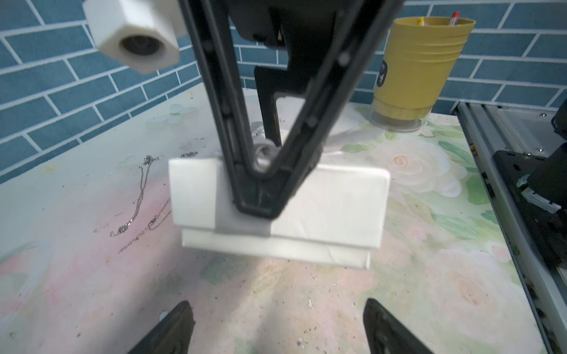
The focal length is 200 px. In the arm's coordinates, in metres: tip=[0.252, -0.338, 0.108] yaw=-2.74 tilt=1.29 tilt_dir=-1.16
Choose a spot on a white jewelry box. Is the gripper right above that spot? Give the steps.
White jewelry box: pixel (331, 208)
Spot straight below the gripper: (280, 349)
Error right in the image ≈ 0.020 m
Error up in the image ≈ 0.010 m
Image right, in the arm's axes = (cos(yaw), sin(yaw)) = (cos(-2.74), sin(-2.74)) = (-0.920, -0.391)
Image up, in the arm's axes = (-sin(yaw), cos(yaw)) = (0.391, -0.920)
Move = error right * image right + error up * image up = 0.020 * (-0.920, -0.391) + 0.010 * (0.391, -0.920) = (-0.014, -0.017) m
Goal = tip + move = (0.252, -0.338) + (-0.014, -0.017) = (0.238, -0.355) m
Length of the move = sqrt((-0.014)^2 + (-0.017)^2) = 0.022 m
Lined up (within 0.02 m)? 0.022 >= 0.02, so no
